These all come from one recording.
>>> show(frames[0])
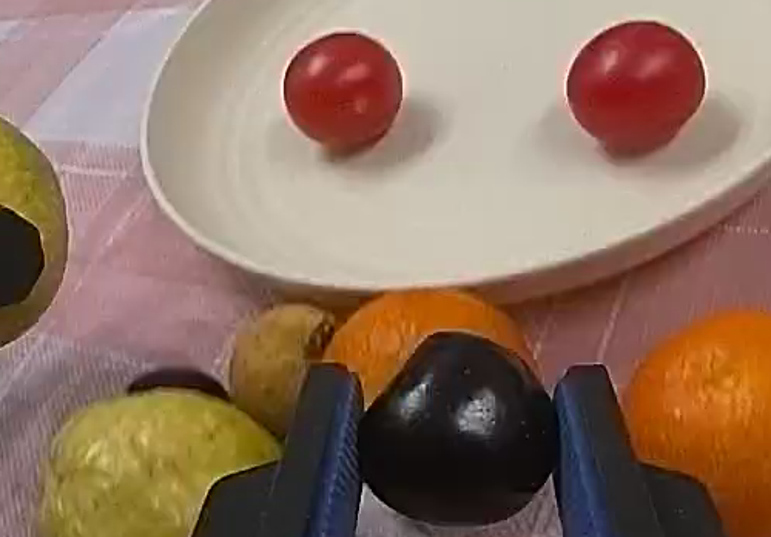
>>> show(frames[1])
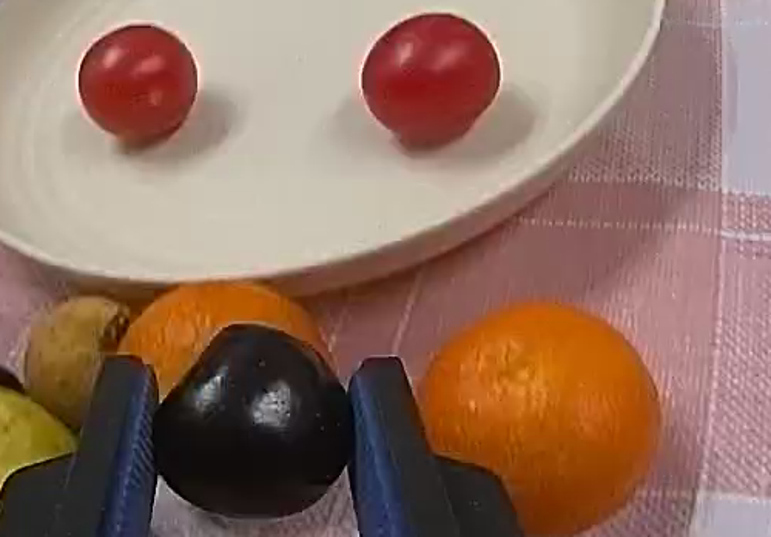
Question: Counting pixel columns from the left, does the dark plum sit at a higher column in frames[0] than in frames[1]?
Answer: yes

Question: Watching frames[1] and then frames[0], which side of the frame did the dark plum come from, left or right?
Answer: left

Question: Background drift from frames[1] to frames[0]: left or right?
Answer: right

